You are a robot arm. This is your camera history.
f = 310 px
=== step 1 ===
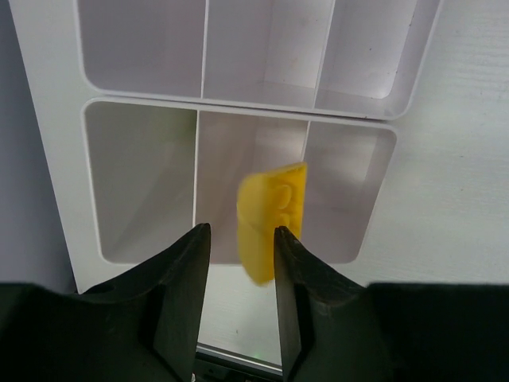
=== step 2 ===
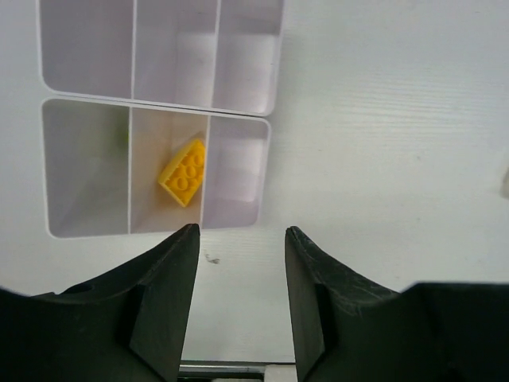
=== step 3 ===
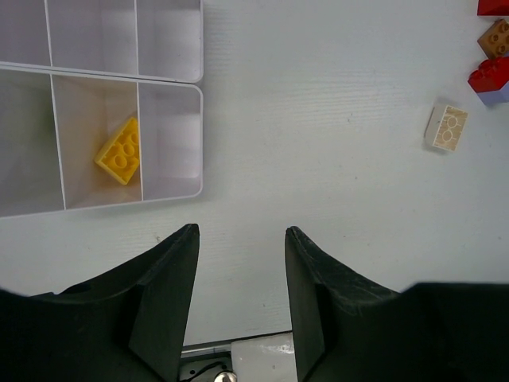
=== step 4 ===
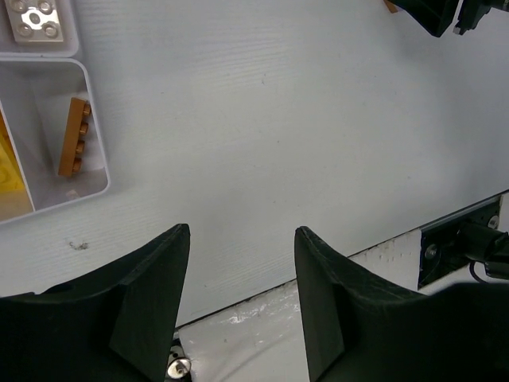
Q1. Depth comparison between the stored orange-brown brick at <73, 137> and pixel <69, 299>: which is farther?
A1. The stored orange-brown brick at <73, 137> lies farther out.

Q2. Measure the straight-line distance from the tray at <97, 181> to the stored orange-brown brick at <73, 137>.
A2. My estimate is 3.9 cm.

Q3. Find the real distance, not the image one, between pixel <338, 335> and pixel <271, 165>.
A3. My estimate is 30.0 cm.

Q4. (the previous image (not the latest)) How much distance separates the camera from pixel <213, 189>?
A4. Around 34.7 cm.

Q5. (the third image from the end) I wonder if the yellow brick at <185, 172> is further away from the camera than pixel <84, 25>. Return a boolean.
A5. true

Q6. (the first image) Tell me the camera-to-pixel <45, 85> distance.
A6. Looks like 30.5 cm.

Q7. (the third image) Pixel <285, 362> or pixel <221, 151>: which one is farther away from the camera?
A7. pixel <285, 362>

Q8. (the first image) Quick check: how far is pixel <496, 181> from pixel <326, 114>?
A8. That's roughly 15.7 cm.

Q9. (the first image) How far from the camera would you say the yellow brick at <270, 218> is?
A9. Estimated at 14.8 cm.

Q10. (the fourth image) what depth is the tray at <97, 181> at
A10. 25.7 cm or so.

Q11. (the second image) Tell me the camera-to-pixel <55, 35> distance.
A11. I'd say 18.9 cm.

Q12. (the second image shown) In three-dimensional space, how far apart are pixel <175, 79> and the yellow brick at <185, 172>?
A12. I get 9.6 cm.

